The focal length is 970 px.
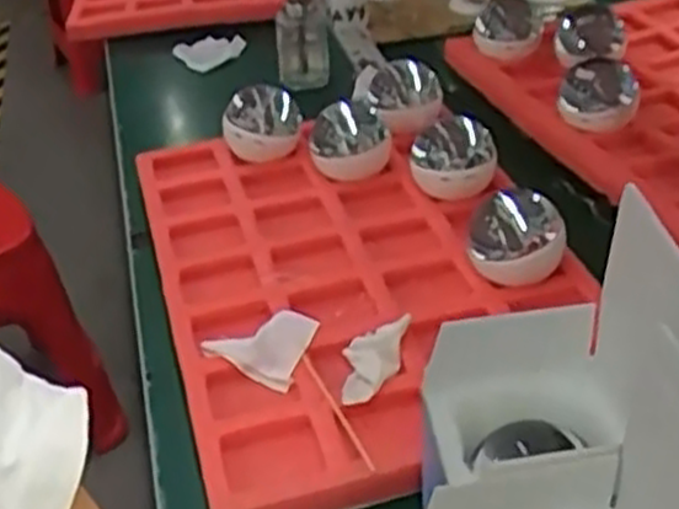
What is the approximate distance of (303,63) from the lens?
115.6 cm

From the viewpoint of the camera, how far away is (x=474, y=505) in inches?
17.54

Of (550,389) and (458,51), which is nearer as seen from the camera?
(550,389)

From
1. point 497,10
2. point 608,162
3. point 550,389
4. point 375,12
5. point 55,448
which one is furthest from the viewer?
point 375,12

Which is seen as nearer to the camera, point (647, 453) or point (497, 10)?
point (647, 453)

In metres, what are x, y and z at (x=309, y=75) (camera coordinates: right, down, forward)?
(-0.036, -0.211, 1.148)

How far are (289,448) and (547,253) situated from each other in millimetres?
267

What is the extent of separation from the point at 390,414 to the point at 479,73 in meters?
0.553

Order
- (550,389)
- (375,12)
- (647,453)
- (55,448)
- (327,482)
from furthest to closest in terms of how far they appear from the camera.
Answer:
(375,12) > (327,482) > (550,389) > (647,453) > (55,448)

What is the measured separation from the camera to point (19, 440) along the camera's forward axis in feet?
0.853

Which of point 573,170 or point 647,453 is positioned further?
point 573,170

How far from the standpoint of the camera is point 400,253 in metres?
0.841

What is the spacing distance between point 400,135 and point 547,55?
23.6 cm

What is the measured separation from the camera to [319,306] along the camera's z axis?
2.613 feet

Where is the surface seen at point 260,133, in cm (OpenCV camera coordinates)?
(-7.6, -11.6, 93.1)

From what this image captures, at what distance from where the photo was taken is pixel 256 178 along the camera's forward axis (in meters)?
0.960

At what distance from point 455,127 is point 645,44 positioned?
40.5 cm

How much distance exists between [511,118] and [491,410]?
53.9 cm

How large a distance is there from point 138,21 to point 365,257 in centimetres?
65.6

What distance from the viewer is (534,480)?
0.445 metres

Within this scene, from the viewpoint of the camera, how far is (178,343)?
29.58 inches

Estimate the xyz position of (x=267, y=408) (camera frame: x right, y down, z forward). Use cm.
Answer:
(-5.1, 11.0, 69.5)

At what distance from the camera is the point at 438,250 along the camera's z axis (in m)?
0.813
